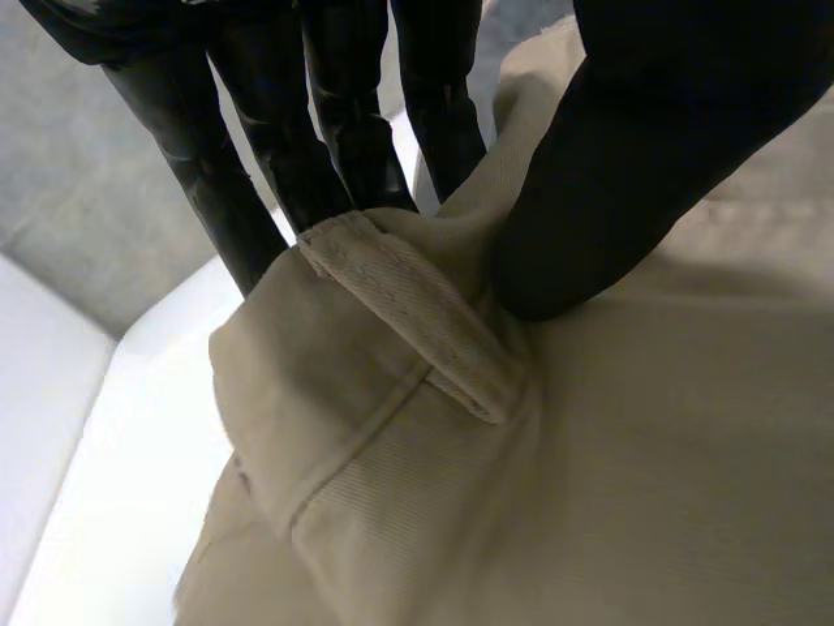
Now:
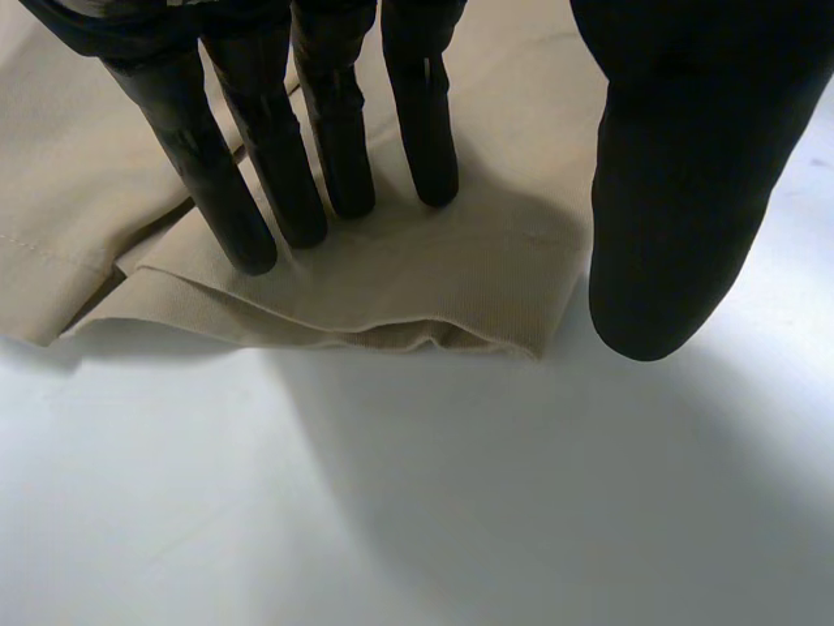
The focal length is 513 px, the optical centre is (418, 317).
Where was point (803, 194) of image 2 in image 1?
out of view
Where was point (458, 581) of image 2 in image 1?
out of view
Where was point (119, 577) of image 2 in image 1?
out of view
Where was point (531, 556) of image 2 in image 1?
out of view
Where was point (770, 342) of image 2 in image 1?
out of view
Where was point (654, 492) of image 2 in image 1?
out of view
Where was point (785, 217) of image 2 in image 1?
out of view
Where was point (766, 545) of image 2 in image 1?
out of view
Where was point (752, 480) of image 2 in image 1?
out of view
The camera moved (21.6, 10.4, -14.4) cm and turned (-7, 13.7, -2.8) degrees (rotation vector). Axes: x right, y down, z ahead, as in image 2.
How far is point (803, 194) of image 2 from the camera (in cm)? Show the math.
In image 1: out of view, so can't triangulate
Depth ≈ 21.0 cm
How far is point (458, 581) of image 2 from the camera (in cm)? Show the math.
In image 1: out of view, so can't triangulate
Depth ≈ 16.5 cm
